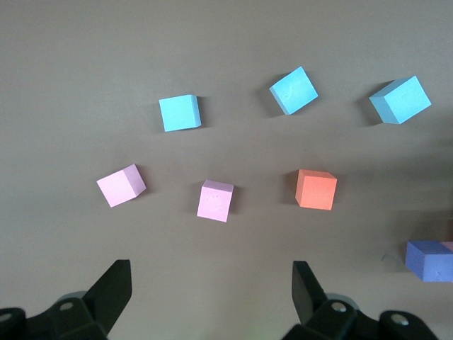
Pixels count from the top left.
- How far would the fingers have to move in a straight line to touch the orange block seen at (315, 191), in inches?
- 15.5 inches
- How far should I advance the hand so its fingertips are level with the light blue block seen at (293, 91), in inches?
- 13.2 inches
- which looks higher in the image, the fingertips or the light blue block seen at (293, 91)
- The light blue block seen at (293, 91)
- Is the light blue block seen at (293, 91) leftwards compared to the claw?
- No
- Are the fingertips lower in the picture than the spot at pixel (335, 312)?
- No
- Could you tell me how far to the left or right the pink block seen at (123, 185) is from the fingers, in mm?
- Left: 198 millimetres
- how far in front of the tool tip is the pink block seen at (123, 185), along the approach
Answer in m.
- 0.378 metres
